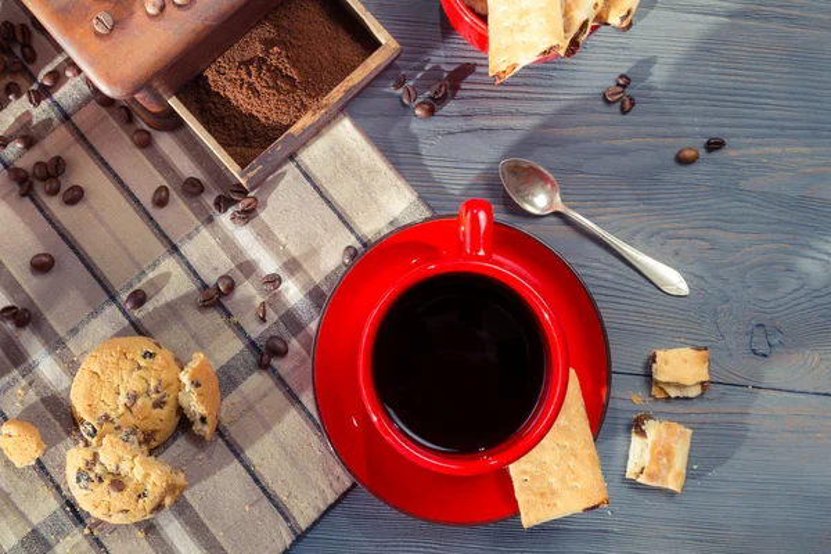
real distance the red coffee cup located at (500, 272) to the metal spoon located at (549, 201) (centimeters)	11.3
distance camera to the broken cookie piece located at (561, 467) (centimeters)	55.8
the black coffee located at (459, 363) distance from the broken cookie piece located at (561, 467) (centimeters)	7.2
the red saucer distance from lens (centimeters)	57.4
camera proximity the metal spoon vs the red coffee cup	red coffee cup
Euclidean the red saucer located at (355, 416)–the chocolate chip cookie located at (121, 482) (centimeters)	11.9
